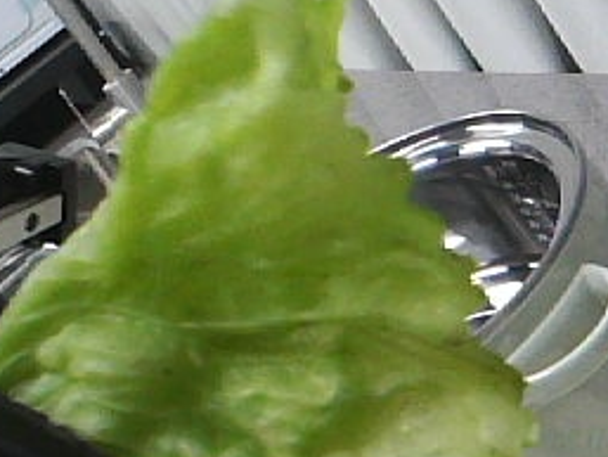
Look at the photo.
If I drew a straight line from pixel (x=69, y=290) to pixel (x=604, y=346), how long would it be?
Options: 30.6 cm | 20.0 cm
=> 30.6 cm
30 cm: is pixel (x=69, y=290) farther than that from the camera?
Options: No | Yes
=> No
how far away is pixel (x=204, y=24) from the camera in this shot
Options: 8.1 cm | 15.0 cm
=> 15.0 cm
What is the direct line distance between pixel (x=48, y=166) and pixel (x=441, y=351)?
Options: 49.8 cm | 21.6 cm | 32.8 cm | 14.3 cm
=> 14.3 cm
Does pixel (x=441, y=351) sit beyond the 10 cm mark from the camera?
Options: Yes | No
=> Yes
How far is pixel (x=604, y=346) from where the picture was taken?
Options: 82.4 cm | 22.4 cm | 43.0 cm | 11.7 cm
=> 43.0 cm
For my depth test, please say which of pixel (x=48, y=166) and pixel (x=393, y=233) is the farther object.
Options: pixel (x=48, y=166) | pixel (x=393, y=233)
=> pixel (x=48, y=166)
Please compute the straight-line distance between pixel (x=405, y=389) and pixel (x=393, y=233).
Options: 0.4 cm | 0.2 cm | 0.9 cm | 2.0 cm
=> 2.0 cm
